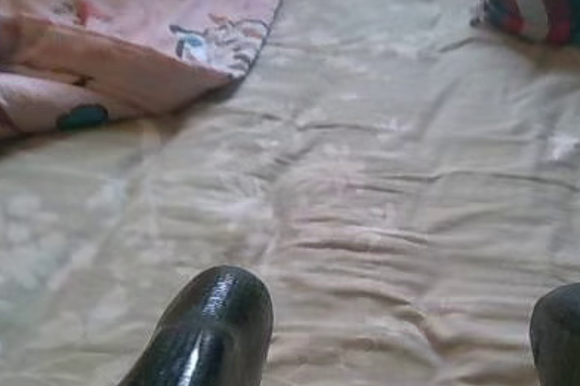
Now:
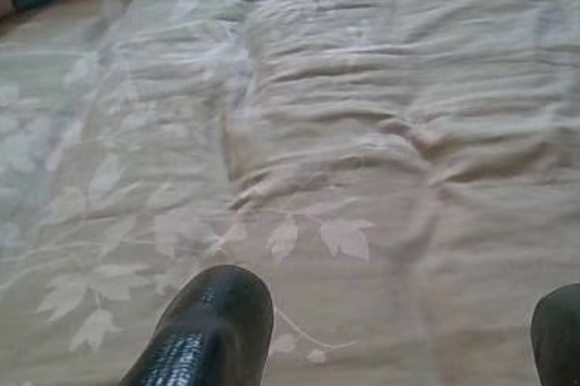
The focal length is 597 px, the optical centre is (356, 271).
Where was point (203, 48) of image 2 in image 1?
[232, 199]
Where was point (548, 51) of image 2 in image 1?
[560, 267]
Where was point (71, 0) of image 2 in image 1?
[113, 130]
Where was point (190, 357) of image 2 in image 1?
on the gripper
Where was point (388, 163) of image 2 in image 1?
[400, 351]
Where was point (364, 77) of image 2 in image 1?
[385, 259]
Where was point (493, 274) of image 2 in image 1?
out of view
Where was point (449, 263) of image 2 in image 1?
out of view
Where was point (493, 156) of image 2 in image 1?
[504, 363]
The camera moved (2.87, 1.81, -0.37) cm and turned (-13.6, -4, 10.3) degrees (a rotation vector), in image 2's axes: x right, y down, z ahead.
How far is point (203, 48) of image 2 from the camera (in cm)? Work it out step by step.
Same point in image 1: (232, 199)
Lens distortion: small
With the camera's turn undone = (232, 199) rotated by (13.6, 4, -10.3) degrees = (245, 72)
Parallax in x = 245 - 203 = 42 px
Pixels from centre = 245 - 356 = -111 px
Depth = (focal length · move right - pixels from centre · move ahead) / parallax = (597 · 2.87 - (-111) · (-0.37)) / 42 = (1713.39 - 41.07) / 42 = 1672.32 / 42 = 39.8 cm
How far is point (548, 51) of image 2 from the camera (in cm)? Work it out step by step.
Same point in image 1: (560, 267)
Lens distortion: small
With the camera's turn undone = (560, 267) rotated by (13.6, 4, -10.3) degrees = (599, 77)
Parallax in x = 599 - 548 = 51 px
Pixels from centre = 599 - 356 = 243 px
Depth = (focal length · move right - pixels from centre · move ahead) / parallax = (597 · 2.87 - 243 · (-0.37)) / 51 = (1713.39 - (-89.91)) / 51 = 1803.3 / 51 = 35.4 cm
